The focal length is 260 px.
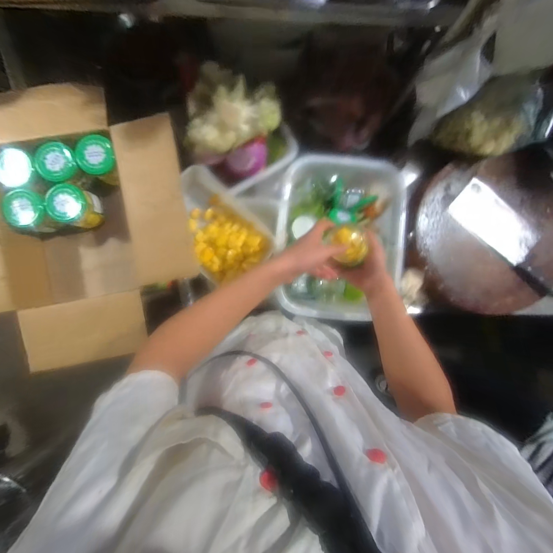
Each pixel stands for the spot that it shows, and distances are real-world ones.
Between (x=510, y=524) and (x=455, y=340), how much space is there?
5.122 ft

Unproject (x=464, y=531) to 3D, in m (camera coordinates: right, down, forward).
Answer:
(0.135, 0.184, 0.191)

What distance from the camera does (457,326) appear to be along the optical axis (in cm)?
146.7

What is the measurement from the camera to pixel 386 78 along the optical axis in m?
0.675

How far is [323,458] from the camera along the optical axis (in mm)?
248

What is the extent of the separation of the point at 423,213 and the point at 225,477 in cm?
72.7

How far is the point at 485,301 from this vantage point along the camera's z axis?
70.9cm

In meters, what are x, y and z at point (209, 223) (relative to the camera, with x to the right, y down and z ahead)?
(-0.161, -0.128, 0.637)

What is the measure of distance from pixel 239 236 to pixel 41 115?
421mm

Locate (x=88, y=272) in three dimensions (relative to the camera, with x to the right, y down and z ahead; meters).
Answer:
(-0.405, -0.010, 0.571)

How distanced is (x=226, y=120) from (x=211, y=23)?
400 millimetres

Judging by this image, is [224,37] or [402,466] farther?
[224,37]

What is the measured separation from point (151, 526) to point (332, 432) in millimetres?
164

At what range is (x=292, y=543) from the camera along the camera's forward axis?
0.181 metres

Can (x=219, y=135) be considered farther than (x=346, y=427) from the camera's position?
Yes

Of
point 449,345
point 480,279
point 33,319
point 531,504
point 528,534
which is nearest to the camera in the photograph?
point 528,534

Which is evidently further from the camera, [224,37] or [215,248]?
[224,37]

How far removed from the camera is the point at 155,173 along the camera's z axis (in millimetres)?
484

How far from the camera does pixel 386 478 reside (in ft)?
0.687

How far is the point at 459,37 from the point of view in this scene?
47.5 cm

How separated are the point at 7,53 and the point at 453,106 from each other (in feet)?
3.266

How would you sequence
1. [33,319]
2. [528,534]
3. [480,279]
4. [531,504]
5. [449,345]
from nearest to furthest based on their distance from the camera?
[528,534] → [531,504] → [33,319] → [480,279] → [449,345]

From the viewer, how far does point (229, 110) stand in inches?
20.55
